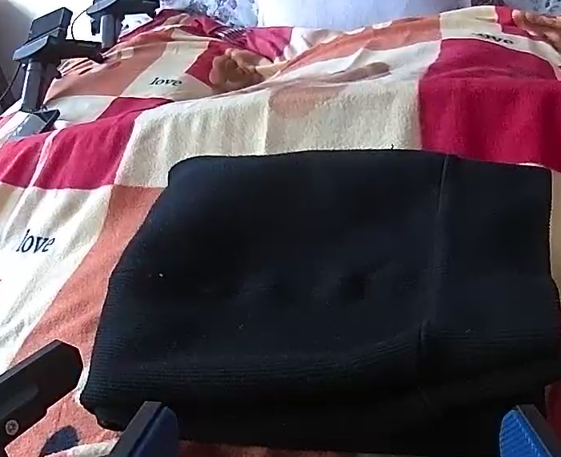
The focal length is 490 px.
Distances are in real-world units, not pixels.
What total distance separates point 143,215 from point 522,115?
281 mm

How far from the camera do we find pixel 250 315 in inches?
8.25

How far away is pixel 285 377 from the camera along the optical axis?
17.1 cm

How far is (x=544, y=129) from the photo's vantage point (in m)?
0.268

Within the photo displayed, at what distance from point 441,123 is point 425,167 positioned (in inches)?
3.62

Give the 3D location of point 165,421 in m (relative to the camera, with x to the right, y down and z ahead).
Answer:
(-0.028, 0.045, 0.109)

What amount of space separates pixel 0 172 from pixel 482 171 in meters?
0.474

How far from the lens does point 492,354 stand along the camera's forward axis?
14.9 cm

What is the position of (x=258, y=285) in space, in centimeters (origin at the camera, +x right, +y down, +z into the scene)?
(-1.0, 2.5, 22.1)

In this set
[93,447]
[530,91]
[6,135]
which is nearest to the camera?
[93,447]

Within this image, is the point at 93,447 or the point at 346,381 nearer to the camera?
the point at 346,381

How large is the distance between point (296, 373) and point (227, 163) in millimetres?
132

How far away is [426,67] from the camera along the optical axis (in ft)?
1.250

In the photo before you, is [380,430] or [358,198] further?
[358,198]

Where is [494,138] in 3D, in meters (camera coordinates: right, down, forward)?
(0.130, -0.058, 0.280)

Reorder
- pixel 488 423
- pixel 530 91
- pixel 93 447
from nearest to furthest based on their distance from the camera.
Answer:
1. pixel 488 423
2. pixel 93 447
3. pixel 530 91

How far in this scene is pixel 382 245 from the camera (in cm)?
21.3

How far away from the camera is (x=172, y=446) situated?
0.364 feet

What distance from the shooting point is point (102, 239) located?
1.231 feet

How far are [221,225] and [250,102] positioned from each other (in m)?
0.156

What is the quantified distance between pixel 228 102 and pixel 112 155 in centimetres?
11.7

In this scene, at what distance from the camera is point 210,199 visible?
251 millimetres

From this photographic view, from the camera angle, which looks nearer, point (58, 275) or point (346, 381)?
point (346, 381)
